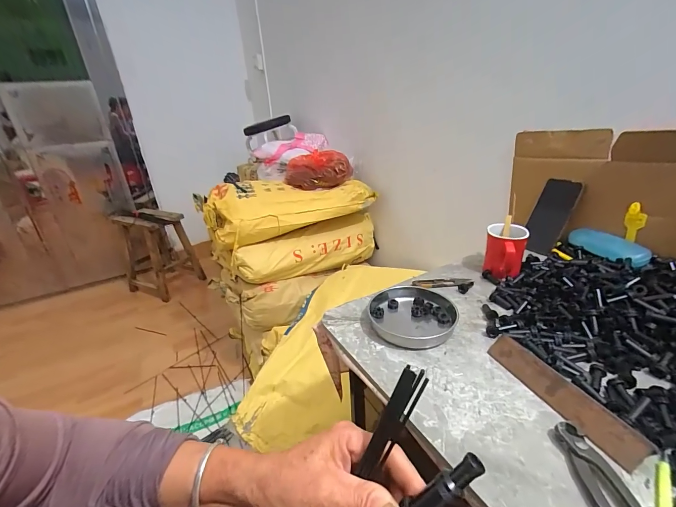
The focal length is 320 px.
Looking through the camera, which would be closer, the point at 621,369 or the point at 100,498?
the point at 100,498

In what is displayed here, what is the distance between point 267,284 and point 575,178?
998mm

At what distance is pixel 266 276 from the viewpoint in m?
1.213

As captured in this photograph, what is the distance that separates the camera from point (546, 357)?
439mm

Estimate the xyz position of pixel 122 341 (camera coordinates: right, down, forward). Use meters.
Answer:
(-1.335, 0.542, 2.000)

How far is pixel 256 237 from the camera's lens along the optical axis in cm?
120.4

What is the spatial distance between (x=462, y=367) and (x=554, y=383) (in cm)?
10.8

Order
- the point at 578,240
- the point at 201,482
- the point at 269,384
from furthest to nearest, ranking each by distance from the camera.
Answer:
1. the point at 269,384
2. the point at 578,240
3. the point at 201,482

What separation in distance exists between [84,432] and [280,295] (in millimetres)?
949

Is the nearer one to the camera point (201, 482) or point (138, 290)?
point (201, 482)

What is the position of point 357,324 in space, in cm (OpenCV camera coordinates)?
(3.3, 12.0, 54.9)

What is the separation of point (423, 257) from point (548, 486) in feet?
4.065

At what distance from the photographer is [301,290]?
127.9 centimetres

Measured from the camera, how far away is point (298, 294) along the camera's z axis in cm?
127.3

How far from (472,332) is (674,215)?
0.465m

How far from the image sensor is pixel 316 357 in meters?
1.030

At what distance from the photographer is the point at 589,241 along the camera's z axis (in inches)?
27.66

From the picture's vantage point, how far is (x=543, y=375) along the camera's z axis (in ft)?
1.339

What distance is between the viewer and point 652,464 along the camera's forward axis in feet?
1.056

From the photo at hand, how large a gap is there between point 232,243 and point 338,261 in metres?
0.441

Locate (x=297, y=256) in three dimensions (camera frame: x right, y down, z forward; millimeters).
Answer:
(-155, 13, 1246)

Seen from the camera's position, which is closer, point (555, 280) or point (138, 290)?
point (555, 280)

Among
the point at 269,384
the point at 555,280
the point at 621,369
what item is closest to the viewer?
the point at 621,369
